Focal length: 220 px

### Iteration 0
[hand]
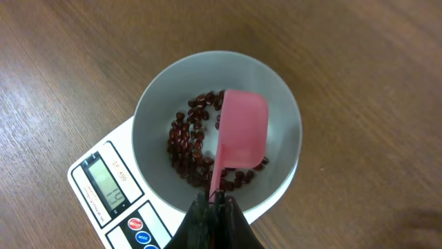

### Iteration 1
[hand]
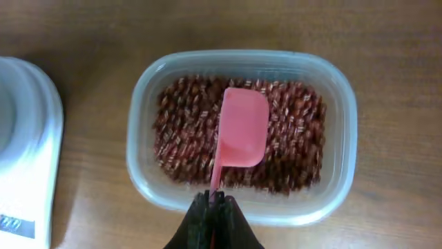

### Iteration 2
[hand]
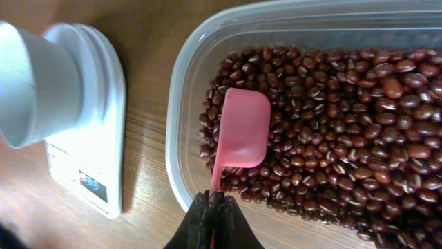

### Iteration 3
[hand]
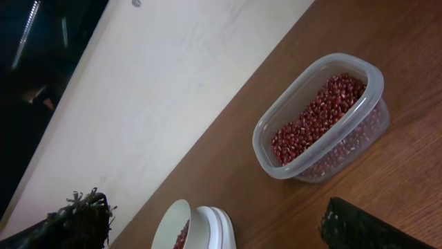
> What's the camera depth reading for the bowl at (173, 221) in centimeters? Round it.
41 cm.
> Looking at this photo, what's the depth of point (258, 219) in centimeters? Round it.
34 cm.
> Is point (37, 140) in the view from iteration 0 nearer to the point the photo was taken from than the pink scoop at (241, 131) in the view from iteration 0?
No.
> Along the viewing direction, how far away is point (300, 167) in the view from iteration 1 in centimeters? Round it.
18 cm.
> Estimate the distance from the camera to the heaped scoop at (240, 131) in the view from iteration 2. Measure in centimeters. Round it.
11 cm.
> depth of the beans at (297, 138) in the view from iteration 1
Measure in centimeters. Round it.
18 cm.
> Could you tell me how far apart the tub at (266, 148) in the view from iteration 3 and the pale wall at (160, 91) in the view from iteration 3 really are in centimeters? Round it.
41 cm.
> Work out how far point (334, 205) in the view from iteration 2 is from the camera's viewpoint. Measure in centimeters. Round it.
12 cm.
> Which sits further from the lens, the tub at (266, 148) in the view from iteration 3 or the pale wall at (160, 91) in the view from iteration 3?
The pale wall.
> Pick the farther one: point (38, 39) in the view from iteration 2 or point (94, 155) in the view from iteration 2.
Point (94, 155) in the view from iteration 2.
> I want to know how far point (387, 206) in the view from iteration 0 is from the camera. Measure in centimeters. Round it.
21 cm.
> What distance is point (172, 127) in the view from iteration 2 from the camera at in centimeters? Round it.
13 cm.
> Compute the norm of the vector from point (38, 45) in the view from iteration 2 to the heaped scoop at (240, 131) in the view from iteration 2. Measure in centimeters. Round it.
21 cm.
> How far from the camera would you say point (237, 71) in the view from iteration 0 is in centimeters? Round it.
18 cm.
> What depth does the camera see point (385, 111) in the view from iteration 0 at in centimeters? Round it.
24 cm.
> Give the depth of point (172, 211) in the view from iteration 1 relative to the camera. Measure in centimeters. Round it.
24 cm.
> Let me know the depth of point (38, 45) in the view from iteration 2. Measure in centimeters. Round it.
20 cm.
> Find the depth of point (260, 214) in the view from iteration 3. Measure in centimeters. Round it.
34 cm.
